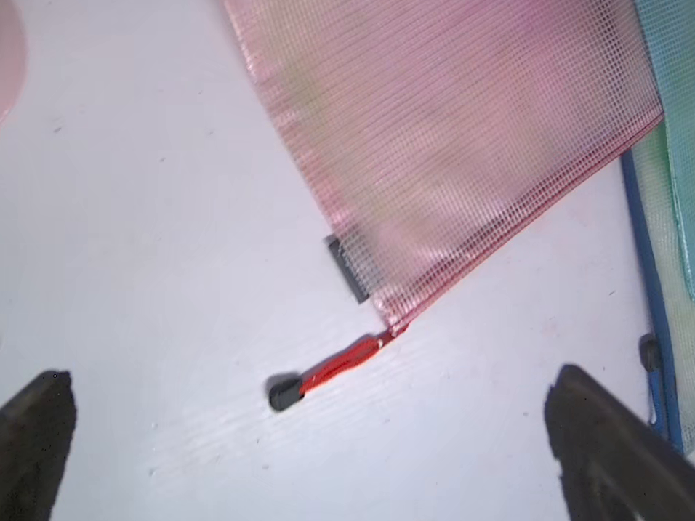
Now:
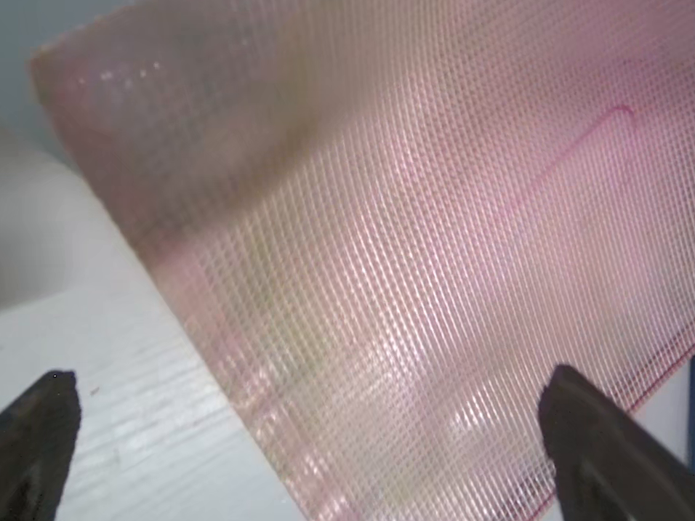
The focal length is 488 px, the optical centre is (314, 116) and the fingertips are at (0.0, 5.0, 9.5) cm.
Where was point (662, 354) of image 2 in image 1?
[583, 157]
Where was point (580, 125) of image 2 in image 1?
out of view
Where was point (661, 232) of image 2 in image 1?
[567, 68]
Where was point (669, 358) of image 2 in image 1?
[591, 160]
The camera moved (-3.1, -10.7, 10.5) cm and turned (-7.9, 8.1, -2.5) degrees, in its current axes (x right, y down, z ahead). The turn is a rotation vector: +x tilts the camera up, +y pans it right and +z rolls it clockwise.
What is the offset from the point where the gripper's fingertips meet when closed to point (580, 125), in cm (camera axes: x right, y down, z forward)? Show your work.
In image 1: out of view, so can't triangulate
Depth ≈ 16.7 cm
Right of the camera = (x - centre x) * depth / focal length = (580 - 314) * 16.7 / 488 = 9.1 cm
Down from the camera = (y - centre y) * depth / focal length = (125 - 116) * 16.7 / 488 = 0.3 cm
Offset = (right, down, depth) - fingertips = (9.1, 0.3, 16.7) - (0.0, 5.0, 9.5) = (9.1, -4.7, 7.2) cm
Between the fingers? no
